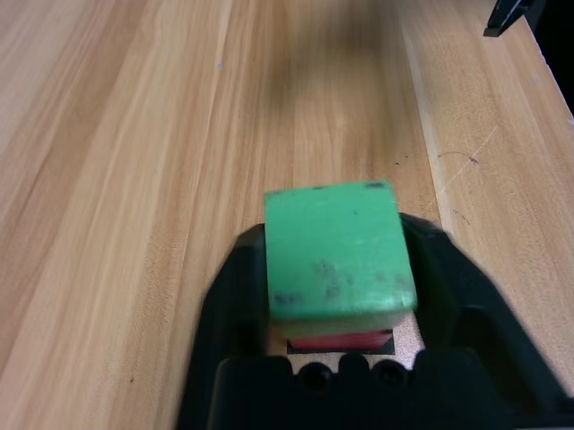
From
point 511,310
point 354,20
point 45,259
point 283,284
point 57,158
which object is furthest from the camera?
point 354,20

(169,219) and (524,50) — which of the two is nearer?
(169,219)

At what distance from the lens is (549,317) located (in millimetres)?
166

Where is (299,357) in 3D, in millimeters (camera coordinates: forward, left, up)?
(161, -5, -64)

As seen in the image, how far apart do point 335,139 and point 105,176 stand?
15.0cm

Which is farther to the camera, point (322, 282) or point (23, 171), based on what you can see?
point (23, 171)

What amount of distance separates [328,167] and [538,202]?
4.66 inches

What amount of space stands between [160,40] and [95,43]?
5.5 centimetres

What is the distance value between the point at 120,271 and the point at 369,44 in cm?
23.5

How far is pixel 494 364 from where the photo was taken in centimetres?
7.4

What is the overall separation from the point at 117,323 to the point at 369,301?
14.0 centimetres

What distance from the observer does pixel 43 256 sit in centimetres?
20.0

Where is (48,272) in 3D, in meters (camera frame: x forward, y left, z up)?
(0.195, 0.133, -0.031)

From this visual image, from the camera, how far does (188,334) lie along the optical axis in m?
0.174

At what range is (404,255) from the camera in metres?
0.102

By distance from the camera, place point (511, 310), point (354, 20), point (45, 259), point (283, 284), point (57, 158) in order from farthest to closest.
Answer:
1. point (354, 20)
2. point (57, 158)
3. point (45, 259)
4. point (283, 284)
5. point (511, 310)

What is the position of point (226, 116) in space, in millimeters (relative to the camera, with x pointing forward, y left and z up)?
(244, 43, 70)

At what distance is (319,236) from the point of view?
107 mm

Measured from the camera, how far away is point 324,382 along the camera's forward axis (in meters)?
0.063

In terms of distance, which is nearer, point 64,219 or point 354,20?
point 64,219

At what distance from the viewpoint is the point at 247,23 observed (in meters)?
0.291

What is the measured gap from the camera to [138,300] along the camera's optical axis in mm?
184

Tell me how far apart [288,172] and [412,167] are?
7.5cm
